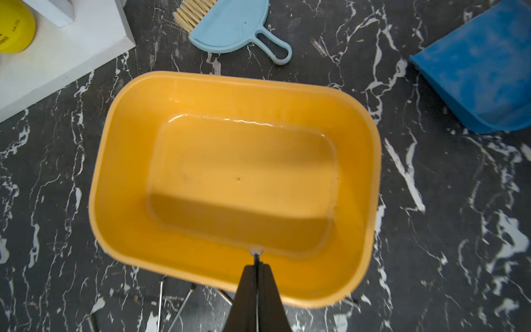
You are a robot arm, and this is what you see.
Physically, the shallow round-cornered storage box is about 246 mm in length.
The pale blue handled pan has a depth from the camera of 240 mm.
